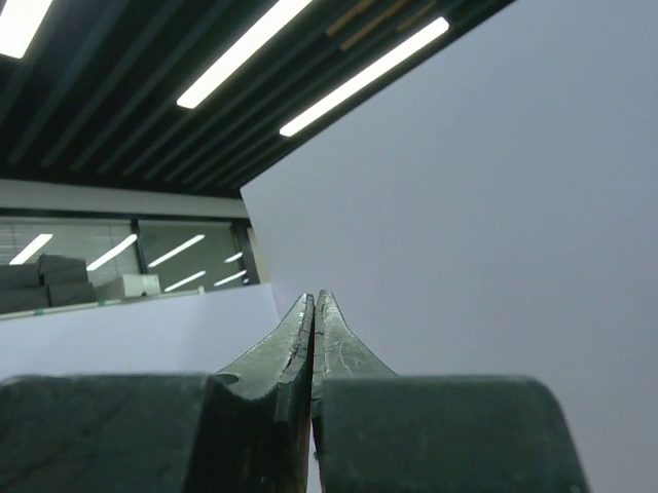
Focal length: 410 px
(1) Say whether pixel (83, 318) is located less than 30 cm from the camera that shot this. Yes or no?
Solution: No
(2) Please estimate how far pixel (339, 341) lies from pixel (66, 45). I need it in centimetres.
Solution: 314.8 cm
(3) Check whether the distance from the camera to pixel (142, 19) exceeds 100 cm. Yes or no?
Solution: Yes
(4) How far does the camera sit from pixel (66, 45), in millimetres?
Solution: 2467 mm
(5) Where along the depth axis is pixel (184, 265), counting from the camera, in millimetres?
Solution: 4205 mm
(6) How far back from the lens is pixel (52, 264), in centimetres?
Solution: 207.4 cm
